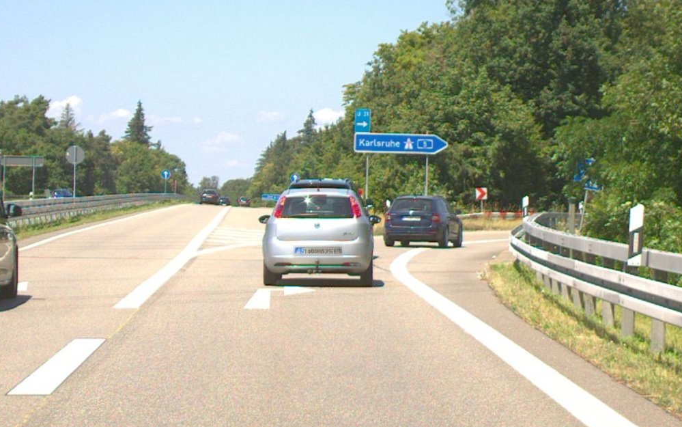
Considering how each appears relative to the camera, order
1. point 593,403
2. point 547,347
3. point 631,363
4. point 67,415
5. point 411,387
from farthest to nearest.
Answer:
point 547,347 > point 631,363 > point 411,387 > point 593,403 > point 67,415

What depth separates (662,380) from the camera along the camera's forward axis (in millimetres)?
17855

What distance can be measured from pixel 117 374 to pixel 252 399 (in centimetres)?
237

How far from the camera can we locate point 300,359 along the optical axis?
2029cm

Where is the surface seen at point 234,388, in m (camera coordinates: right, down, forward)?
(-0.79, 1.29, 17.36)

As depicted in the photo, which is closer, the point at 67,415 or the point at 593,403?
the point at 67,415

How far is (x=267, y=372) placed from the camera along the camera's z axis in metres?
18.9

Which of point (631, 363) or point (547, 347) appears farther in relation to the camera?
point (547, 347)

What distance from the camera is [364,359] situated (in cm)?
2023

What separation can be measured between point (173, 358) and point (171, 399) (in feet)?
11.9

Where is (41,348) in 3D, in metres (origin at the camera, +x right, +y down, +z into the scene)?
(-2.71, 1.22, 21.12)

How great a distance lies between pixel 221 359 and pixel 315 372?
155cm

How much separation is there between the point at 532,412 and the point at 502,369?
3.63m

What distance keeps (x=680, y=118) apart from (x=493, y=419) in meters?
21.3

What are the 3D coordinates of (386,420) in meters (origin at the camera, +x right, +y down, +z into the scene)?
(0.29, 1.32, 15.07)

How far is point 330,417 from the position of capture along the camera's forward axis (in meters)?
15.3

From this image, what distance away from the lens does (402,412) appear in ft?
51.1

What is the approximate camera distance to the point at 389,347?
2173 cm

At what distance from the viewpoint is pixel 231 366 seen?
19448 millimetres

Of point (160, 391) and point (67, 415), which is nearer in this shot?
point (67, 415)

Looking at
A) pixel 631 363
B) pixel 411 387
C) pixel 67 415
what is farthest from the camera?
pixel 631 363

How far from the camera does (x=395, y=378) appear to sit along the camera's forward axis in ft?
59.7

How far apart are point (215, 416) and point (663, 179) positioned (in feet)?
69.6
